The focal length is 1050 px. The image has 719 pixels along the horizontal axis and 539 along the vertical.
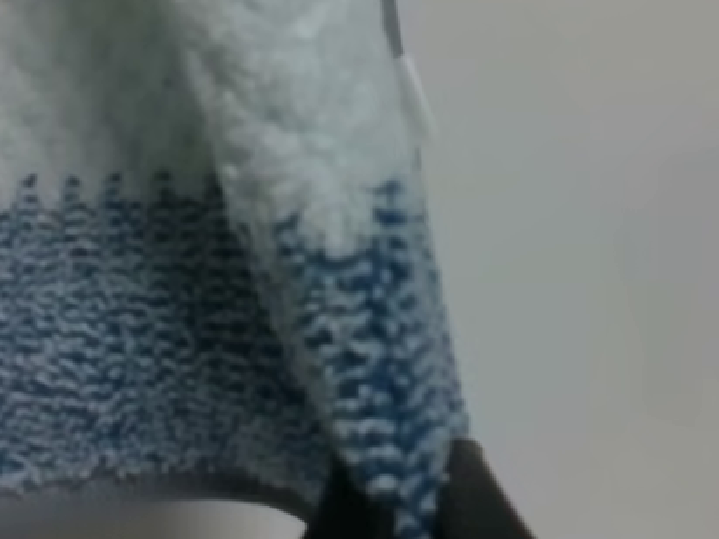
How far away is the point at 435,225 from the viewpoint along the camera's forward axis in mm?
259

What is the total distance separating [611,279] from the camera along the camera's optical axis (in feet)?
0.929

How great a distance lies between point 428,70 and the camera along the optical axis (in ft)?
0.823

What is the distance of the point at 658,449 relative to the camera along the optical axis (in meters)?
0.299

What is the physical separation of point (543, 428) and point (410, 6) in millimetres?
116

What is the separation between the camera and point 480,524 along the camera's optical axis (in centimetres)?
9.7

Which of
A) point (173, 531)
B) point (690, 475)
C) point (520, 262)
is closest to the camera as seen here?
point (173, 531)

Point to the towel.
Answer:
(20, 290)

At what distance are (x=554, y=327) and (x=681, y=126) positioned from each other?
2.56 inches

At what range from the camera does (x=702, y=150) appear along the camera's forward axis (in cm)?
29.0

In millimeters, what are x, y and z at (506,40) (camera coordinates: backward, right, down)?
(-259, 36, -56)

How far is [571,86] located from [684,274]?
2.57 inches

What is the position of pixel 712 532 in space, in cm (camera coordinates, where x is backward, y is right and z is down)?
(-31.2, 10.4, 7.7)

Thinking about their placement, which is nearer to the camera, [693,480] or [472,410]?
[472,410]

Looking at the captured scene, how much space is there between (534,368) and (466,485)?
6.90 inches

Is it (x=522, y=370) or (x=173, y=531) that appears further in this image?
(x=522, y=370)

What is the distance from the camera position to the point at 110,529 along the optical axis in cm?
23.5

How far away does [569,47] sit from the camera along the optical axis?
26.7 centimetres
